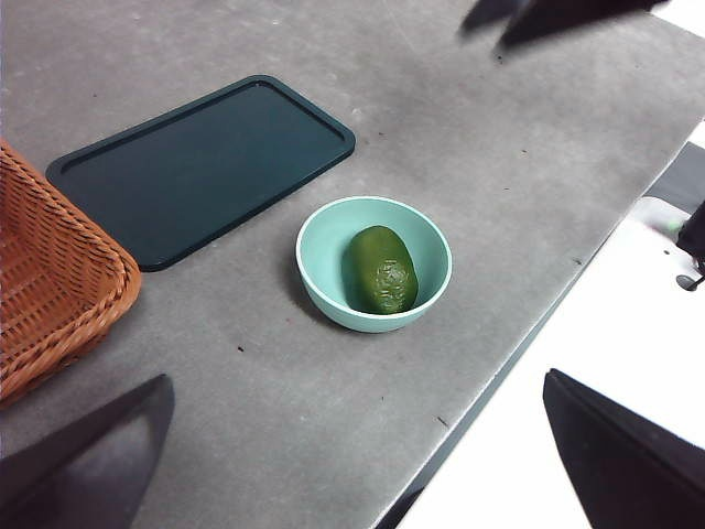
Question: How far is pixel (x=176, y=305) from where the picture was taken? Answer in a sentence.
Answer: Pixel (x=176, y=305) sits about 39.4 cm away.

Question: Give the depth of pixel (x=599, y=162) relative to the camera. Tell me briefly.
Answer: 57.6 cm from the camera.

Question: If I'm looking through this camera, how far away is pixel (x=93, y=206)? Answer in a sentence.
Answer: I'd say 44.1 cm.

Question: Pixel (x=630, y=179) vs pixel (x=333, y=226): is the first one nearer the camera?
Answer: No

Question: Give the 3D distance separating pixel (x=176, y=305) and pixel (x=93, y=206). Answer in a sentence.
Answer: The distance is about 13.1 cm.

